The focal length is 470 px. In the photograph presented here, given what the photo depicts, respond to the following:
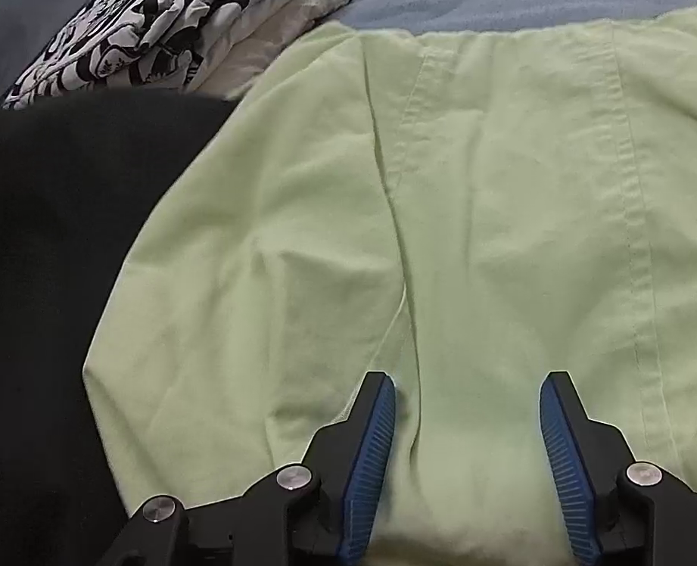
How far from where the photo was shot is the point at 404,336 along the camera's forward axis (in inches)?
5.81

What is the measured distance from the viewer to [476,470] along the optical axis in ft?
0.37

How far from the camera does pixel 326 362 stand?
0.482ft

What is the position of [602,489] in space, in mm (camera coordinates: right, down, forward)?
(45, 40, 71)

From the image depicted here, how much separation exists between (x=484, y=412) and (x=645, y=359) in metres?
0.05

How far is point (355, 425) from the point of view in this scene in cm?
10.5

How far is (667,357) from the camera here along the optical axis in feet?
0.36

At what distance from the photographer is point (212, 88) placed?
0.37 meters

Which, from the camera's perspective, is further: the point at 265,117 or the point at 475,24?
the point at 475,24

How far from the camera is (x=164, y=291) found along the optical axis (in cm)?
17.8

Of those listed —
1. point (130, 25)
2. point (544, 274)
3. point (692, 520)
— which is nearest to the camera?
point (692, 520)

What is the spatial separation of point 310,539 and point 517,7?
0.39m

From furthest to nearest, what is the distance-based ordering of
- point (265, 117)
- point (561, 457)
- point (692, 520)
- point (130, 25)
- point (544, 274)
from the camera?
point (130, 25) > point (265, 117) > point (544, 274) > point (561, 457) > point (692, 520)

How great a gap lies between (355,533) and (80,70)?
1.213 feet

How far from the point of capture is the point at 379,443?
10.8 cm

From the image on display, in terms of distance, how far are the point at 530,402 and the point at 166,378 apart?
0.406ft

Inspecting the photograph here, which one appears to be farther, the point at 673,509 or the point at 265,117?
the point at 265,117

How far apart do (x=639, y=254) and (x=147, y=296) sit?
18.1cm

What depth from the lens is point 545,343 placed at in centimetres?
13.1

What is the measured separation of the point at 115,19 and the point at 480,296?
38.6cm

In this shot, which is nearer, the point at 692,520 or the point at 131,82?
the point at 692,520

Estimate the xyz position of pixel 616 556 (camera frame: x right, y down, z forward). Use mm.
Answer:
(43, 48, 60)

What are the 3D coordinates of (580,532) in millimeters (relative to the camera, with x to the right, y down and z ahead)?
(42, 49, 72)
